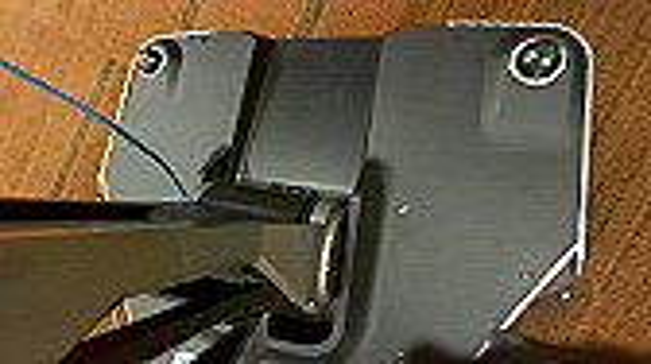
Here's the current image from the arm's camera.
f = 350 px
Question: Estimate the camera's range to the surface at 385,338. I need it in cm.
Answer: 37.0 cm

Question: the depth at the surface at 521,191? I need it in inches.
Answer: 14.6 in

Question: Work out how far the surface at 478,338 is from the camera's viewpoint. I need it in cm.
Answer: 35.7 cm

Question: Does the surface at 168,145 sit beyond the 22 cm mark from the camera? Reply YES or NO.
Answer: YES

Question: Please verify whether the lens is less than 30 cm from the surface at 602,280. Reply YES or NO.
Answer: NO

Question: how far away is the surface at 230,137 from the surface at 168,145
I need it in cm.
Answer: 10.3 cm

